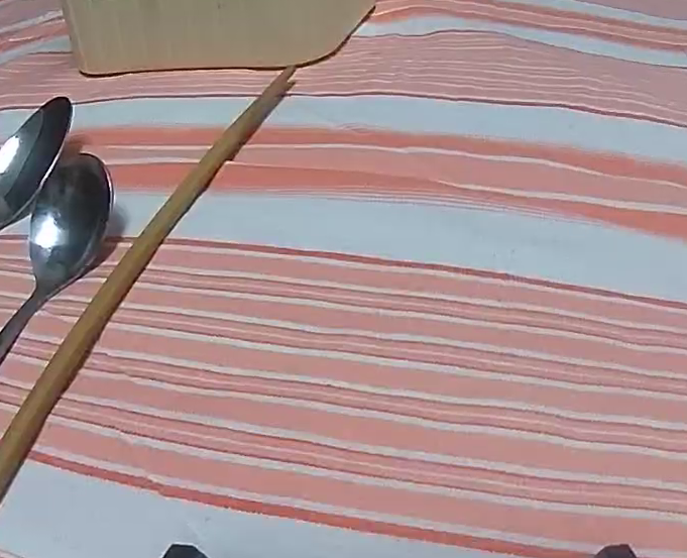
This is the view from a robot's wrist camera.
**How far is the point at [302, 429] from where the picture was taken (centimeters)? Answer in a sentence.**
The z-distance from the camera to the point at [302, 429] is 14.1 cm.

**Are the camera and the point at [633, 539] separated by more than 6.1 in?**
No

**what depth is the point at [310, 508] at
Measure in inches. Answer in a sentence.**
From the viewpoint of this photo, the point at [310, 508] is 4.9 in away.

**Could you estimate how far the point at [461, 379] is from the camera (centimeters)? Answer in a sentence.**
Seen from the camera, the point at [461, 379] lies at a depth of 14.8 cm.

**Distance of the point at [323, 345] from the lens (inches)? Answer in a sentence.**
Measured from the camera, the point at [323, 345] is 6.3 in away.

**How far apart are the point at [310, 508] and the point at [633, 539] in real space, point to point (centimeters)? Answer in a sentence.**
The point at [633, 539] lies at a distance from the point at [310, 508] of about 7.0 cm.

